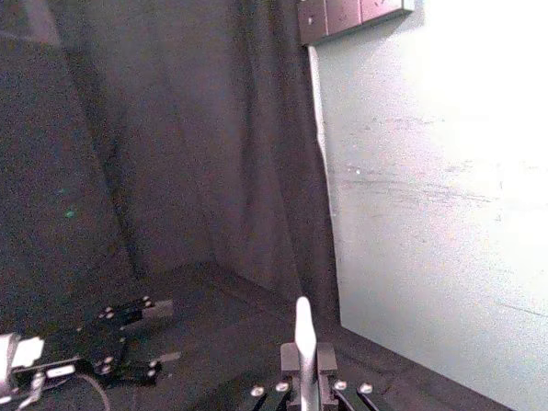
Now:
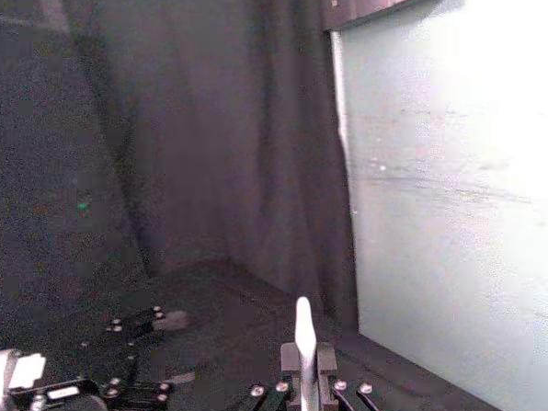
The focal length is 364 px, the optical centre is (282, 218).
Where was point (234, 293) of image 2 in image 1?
[219, 292]
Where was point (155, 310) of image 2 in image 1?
[144, 299]
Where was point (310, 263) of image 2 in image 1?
[292, 264]
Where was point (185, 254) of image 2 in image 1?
[171, 257]
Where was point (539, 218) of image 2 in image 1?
[497, 215]
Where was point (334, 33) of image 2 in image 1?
[310, 48]
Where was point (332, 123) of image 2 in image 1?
[310, 131]
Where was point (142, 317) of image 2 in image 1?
[133, 306]
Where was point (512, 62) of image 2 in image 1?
[468, 75]
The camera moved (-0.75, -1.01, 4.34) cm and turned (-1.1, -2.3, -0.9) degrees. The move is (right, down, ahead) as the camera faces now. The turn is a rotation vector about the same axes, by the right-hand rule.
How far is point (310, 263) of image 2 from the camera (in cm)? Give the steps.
Same point in image 1: (292, 264)
Lens distortion: small
Without the rotation = (292, 264) rotated by (1.1, 2.3, 0.9) degrees = (306, 257)
Parallax in y = 257 - 263 = -6 px, too small to triangulate
Depth ≈ 91.1 cm
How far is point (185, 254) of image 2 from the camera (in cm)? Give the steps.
Same point in image 1: (171, 257)
Lens distortion: small
Without the rotation = (171, 257) rotated by (1.1, 2.3, 0.9) degrees = (186, 248)
Parallax in y = 248 - 254 = -6 px, too small to triangulate
Depth ≈ 83.3 cm
